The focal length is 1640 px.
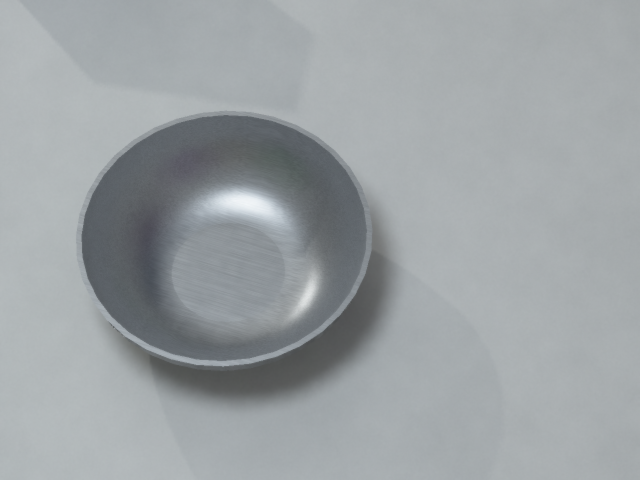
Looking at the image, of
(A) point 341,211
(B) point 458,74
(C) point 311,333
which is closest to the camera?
(C) point 311,333

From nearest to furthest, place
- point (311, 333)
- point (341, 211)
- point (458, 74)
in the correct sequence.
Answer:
point (311, 333) → point (341, 211) → point (458, 74)

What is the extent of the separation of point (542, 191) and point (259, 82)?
184 mm

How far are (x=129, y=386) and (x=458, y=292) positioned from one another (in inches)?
7.49

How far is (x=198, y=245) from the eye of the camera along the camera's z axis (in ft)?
3.063

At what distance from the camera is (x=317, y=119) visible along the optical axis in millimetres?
982

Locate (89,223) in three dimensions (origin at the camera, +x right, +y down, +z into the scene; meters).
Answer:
(-0.126, -0.009, 0.900)

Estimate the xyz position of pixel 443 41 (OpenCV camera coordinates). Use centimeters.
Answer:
(7.6, -12.2, 101.1)

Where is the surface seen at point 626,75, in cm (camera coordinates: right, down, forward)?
(18.6, -10.0, 99.7)

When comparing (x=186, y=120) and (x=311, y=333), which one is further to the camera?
(x=186, y=120)

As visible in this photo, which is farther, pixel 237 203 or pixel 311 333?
pixel 237 203

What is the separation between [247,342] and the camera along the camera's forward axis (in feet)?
2.947

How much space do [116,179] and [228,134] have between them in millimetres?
69

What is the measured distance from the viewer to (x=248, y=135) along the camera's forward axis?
0.936 metres

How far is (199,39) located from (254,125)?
0.353ft

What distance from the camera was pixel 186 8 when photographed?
1.025m

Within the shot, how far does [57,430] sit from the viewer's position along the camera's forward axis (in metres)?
0.881

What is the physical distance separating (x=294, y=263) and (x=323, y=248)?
0.019m

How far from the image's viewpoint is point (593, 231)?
37.08 inches

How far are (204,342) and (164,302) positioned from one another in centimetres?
3.5

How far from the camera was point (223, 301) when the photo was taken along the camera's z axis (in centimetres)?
91.5

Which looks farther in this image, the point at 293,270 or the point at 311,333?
the point at 293,270

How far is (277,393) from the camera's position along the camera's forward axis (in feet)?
2.923
